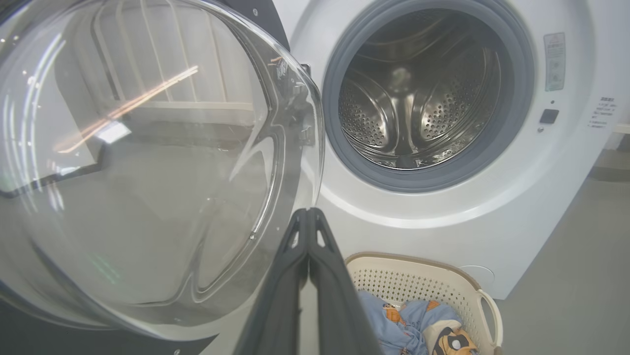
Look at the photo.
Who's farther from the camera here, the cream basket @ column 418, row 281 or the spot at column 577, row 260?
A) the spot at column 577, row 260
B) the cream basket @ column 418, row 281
A
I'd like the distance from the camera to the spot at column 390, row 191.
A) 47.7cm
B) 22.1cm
A
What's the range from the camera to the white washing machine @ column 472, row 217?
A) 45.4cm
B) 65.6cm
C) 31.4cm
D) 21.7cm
A
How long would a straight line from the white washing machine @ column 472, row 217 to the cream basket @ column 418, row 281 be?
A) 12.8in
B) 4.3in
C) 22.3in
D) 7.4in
D
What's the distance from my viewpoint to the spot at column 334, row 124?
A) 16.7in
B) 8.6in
A
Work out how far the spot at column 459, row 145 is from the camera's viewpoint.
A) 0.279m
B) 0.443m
B
